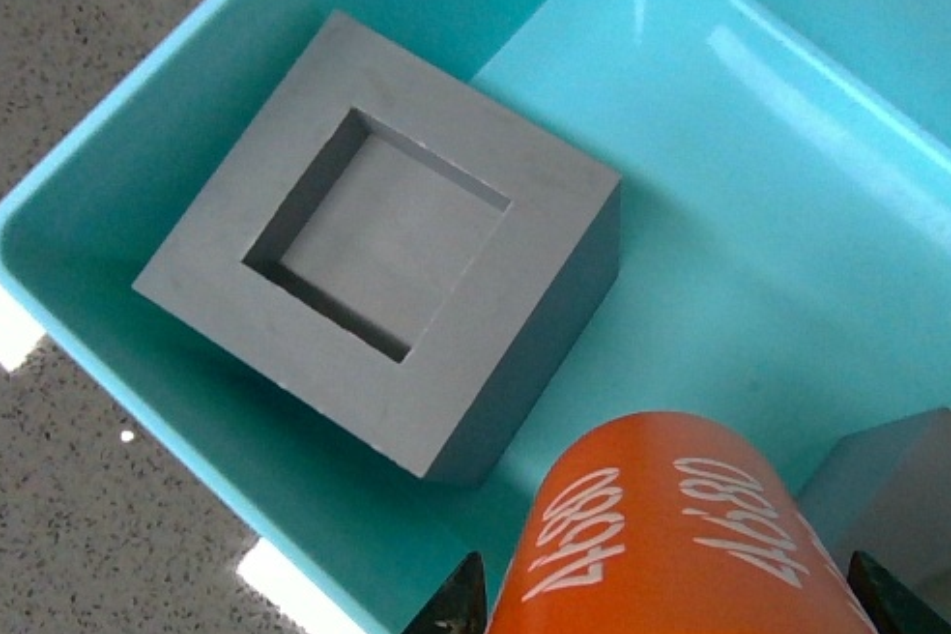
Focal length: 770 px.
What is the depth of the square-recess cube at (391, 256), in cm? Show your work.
Actual span ≈ 9.1 cm
Edge pixels: (299, 395), (494, 102)
Span in pixels = √((494 − 299)² + (395 − 102)²) = 352 px
Distance from the camera = focal length × actual span / span in pixels = 770 × 9.1 / 352 = 19.9 cm
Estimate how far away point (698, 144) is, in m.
0.28
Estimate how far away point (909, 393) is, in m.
0.27
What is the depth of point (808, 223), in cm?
27.6
